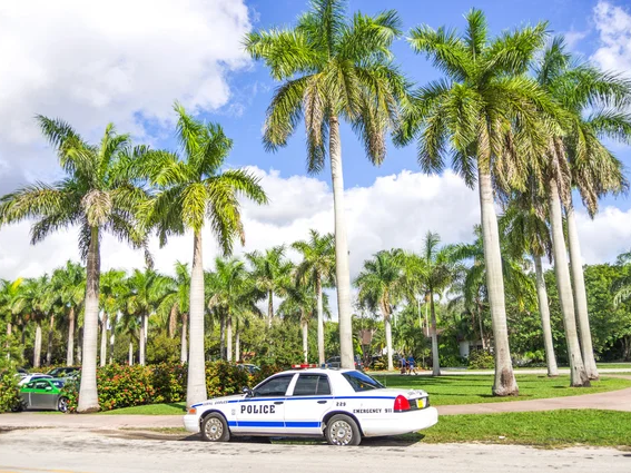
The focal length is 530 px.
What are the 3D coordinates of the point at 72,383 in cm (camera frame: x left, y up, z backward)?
(942, -570, -2052)

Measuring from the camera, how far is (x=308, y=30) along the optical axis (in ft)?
58.7

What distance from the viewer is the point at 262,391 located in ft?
36.6

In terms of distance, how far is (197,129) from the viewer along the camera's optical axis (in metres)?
19.5

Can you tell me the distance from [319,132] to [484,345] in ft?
132

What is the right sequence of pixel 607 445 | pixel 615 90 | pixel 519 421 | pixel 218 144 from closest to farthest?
pixel 607 445
pixel 519 421
pixel 218 144
pixel 615 90

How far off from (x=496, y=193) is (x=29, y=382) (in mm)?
21073

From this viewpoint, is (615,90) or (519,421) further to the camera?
(615,90)

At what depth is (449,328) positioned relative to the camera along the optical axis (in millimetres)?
62937

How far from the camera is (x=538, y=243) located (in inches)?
1147

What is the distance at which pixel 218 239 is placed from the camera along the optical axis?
19.3 m

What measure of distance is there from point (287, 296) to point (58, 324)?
41.1m

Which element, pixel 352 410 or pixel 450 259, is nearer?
pixel 352 410

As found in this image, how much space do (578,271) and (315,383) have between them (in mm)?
17550

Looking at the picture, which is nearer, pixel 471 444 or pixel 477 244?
pixel 471 444

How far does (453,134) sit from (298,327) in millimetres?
29610

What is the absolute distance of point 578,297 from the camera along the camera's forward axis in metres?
23.5

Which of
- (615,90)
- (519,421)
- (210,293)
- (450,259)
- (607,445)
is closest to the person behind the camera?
(607,445)

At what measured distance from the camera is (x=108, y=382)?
20.3m

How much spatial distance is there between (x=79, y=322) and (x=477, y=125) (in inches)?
2064

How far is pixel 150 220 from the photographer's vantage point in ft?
61.0

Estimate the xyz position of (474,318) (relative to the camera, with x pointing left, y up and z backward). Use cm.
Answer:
(-1631, -845, -5469)

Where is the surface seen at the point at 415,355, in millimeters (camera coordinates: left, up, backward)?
(-11392, -13555, -60636)
